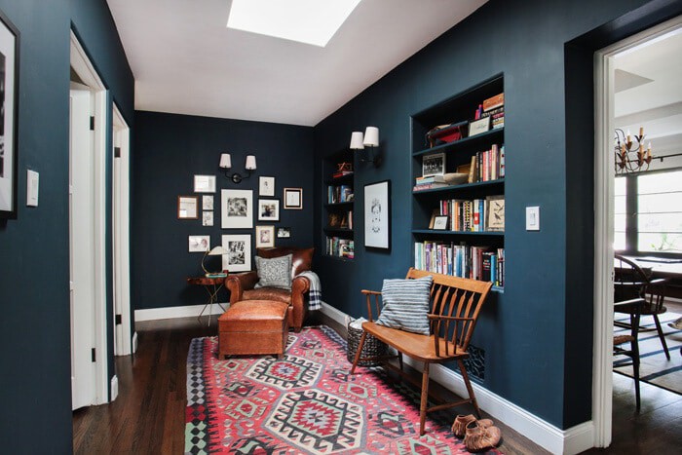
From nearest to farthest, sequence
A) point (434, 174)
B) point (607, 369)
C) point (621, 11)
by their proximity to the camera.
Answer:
1. point (621, 11)
2. point (607, 369)
3. point (434, 174)

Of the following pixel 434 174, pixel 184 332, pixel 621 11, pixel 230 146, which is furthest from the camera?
pixel 230 146

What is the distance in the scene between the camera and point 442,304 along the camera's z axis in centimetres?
265

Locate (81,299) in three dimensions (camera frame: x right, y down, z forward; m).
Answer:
(-1.63, 0.45, 2.36)

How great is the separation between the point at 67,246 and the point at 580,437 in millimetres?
2708

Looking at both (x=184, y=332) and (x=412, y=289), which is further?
(x=184, y=332)

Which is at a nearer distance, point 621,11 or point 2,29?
point 2,29

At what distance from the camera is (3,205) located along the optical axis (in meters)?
1.04

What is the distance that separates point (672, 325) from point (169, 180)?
5268 millimetres

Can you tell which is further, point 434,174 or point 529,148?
point 434,174

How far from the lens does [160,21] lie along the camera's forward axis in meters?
2.66

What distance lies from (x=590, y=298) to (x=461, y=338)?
0.78 m

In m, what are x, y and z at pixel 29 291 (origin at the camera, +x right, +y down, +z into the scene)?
(-1.04, 0.22, 1.26)

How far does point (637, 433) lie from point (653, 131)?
5.56 meters

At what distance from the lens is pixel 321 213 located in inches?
210

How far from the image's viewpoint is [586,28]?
184cm

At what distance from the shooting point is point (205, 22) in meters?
2.67

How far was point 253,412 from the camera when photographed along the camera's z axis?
7.86 ft

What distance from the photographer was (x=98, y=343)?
2.44m

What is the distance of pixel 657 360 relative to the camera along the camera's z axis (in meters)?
3.36

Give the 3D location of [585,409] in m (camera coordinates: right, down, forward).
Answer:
(1.33, 1.00, 2.05)

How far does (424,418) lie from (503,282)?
3.15 feet

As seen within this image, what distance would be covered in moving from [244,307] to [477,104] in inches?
107
